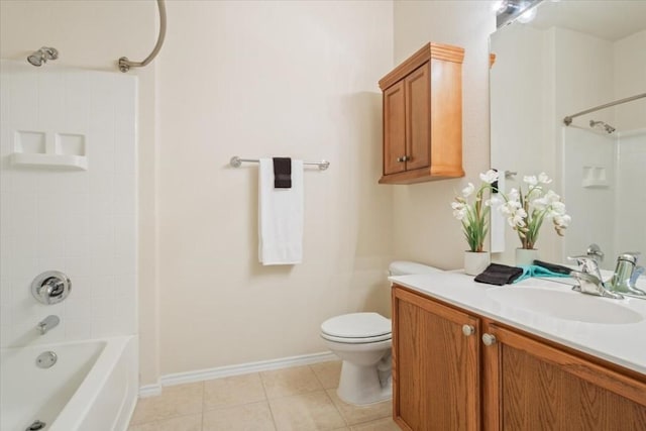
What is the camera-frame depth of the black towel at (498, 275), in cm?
135.6
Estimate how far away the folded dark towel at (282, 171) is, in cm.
209.6
